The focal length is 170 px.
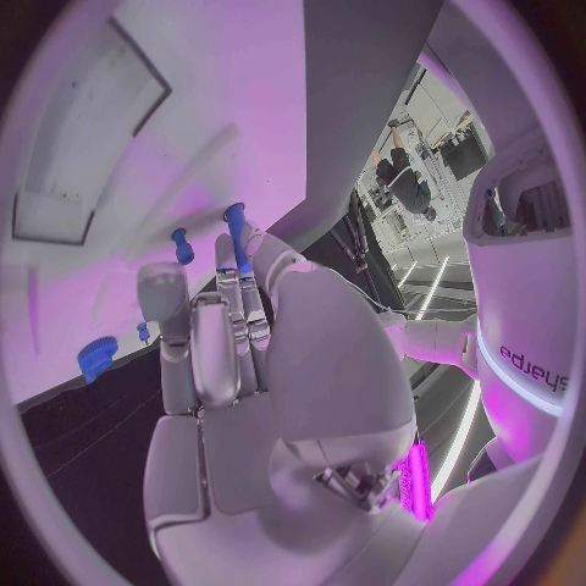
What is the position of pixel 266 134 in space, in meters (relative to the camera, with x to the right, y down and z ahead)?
(-0.014, -0.085, 0.092)

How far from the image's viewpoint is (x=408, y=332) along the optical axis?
0.378 metres

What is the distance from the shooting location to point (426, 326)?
34.2 cm

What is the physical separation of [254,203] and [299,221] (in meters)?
0.171

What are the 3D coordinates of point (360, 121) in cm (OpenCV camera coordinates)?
(8.1, -15.1, 13.4)

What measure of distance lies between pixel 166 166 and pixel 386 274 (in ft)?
5.748

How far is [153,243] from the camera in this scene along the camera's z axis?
9.5 centimetres

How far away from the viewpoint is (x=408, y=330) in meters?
0.382

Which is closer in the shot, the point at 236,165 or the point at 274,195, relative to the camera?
the point at 236,165

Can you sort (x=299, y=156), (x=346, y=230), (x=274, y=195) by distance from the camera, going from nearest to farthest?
1. (x=299, y=156)
2. (x=274, y=195)
3. (x=346, y=230)

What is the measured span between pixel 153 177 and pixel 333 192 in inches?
11.78

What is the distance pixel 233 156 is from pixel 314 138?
0.258ft

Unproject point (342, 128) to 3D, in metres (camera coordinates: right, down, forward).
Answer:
(0.057, -0.134, 0.132)

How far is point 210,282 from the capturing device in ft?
0.862

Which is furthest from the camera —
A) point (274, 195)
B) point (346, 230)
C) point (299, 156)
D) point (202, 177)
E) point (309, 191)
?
point (346, 230)

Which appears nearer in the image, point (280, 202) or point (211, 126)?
point (211, 126)

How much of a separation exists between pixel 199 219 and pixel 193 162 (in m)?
0.046

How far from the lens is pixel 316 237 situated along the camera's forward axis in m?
0.597

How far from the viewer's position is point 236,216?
0.406 ft

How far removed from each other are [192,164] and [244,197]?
0.213 feet

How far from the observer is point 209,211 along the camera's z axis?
115 mm

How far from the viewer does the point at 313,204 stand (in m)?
0.275

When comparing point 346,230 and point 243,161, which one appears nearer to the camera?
point 243,161
